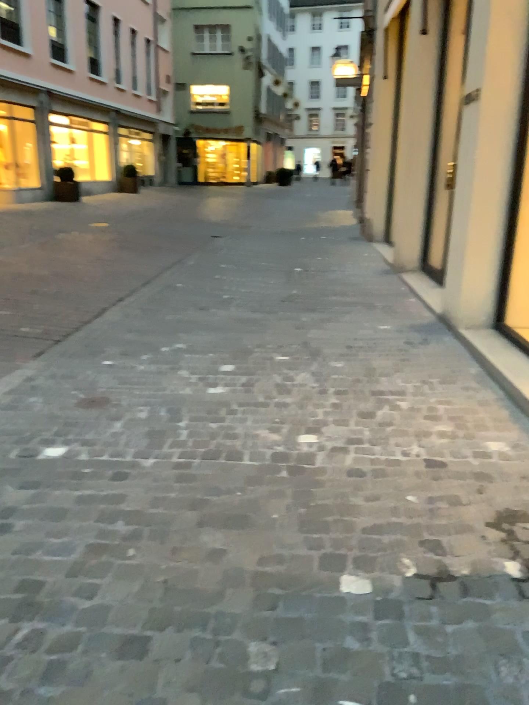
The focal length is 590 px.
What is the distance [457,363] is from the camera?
3848 mm

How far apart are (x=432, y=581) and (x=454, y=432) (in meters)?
1.15

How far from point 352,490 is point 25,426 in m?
1.73

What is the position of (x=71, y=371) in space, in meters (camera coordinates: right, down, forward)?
(-1.24, 0.18, 3.82)

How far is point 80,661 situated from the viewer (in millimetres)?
1570

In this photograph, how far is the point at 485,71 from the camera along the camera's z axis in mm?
3932

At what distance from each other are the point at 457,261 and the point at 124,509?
3.10 m

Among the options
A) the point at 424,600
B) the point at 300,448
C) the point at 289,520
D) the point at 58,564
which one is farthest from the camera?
the point at 300,448

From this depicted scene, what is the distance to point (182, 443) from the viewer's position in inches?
110

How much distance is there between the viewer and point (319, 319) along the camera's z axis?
16.4 feet

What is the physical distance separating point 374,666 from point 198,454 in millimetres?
1338

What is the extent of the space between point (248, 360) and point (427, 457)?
5.28 ft

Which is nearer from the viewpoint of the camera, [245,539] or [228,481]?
[245,539]

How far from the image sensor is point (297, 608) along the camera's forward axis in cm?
174

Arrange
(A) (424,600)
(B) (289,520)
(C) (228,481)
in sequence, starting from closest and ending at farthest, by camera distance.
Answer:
(A) (424,600) → (B) (289,520) → (C) (228,481)

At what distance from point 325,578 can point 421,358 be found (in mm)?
2367

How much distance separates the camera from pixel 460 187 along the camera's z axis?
4.28m

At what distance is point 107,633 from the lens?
5.45ft

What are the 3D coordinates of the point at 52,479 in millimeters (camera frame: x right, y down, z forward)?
(-899, 573, 2508)

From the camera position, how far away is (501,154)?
401cm

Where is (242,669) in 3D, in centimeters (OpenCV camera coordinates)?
(-5, 85, 154)

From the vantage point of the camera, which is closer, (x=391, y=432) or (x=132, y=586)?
(x=132, y=586)
